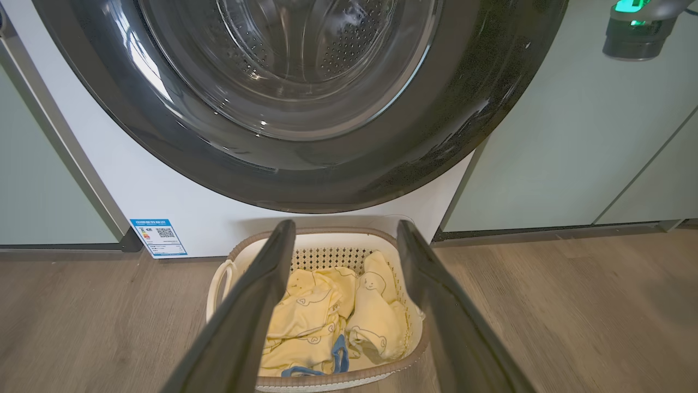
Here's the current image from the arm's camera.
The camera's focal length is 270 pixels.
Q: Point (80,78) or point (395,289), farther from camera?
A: Point (395,289).
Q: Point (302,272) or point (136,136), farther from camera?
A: Point (302,272).
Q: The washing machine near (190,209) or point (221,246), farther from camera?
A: Point (221,246).
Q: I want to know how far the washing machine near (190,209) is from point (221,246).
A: 0.112 meters.
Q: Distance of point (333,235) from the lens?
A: 0.488 meters.
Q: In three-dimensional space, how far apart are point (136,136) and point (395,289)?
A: 0.432 meters.
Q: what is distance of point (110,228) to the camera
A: 0.471 meters.
